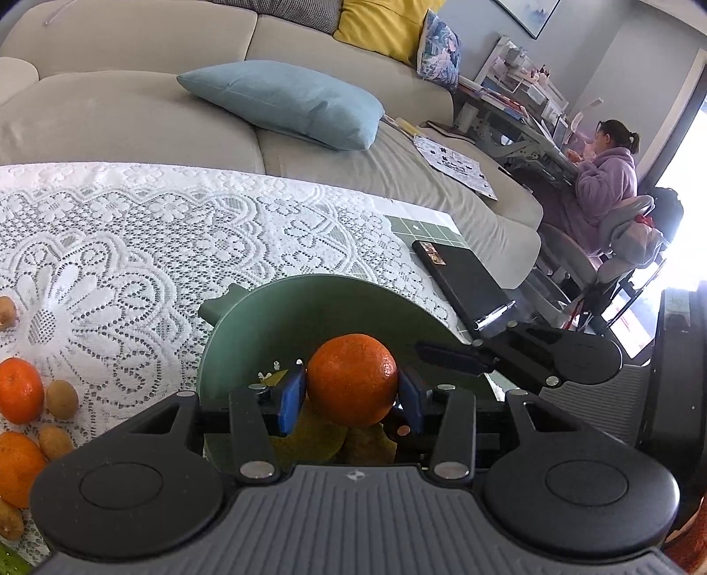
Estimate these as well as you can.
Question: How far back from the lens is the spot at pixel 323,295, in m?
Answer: Approx. 0.233 m

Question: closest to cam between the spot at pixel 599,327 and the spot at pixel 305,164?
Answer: The spot at pixel 305,164

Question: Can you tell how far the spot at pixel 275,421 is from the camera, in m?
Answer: Approx. 0.100 m

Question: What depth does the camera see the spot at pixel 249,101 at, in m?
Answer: Approx. 0.561 m

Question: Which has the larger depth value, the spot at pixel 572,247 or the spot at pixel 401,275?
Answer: The spot at pixel 572,247

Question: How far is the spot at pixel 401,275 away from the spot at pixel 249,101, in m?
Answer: Approx. 0.475 m

